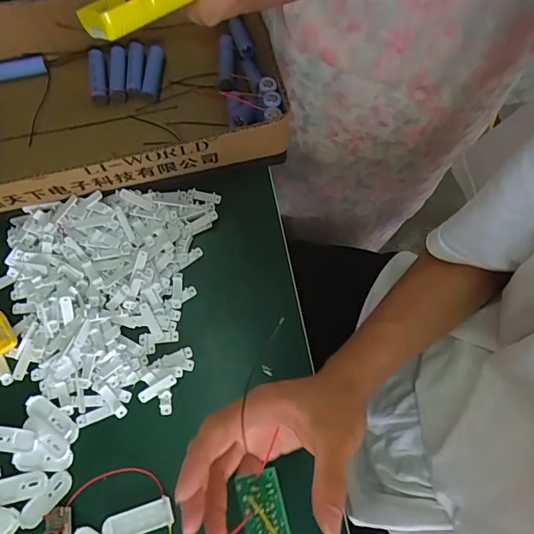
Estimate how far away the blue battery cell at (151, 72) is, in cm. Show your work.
Opposite edges: (158, 44), (149, 100)
Actual size ≈ 6.4 cm
Size in pixels = sqrt((158 - 149)^2 + (100 - 44)^2) = 57 px
Focal length ≈ 430 px
Depth = focal length * actual size / size in pixels = 430 * 6.4 / 57 = 48.3 cm
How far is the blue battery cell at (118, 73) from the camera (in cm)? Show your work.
Opposite edges: (118, 45), (116, 101)
Actual size ≈ 6.5 cm
Size in pixels = sqrt((118 - 116)^2 + (101 - 45)^2) = 56 px
Depth = focal length * actual size / size in pixels = 430 * 6.5 / 56 = 49.9 cm
